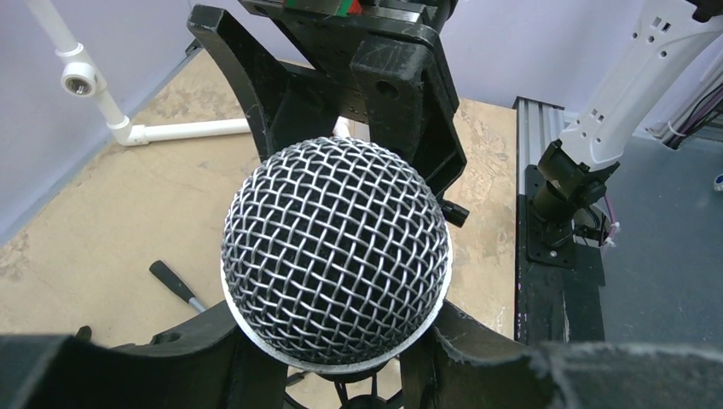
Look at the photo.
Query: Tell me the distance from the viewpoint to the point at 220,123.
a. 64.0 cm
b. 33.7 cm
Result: a
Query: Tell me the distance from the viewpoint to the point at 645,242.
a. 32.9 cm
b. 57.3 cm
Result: b
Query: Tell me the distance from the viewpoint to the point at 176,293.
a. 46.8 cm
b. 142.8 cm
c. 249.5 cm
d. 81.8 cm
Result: a
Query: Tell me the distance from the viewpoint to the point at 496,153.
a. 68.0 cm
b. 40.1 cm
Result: a
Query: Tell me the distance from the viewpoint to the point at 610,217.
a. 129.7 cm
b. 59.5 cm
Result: b
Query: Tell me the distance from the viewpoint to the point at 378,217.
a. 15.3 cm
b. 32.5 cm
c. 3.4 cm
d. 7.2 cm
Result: d
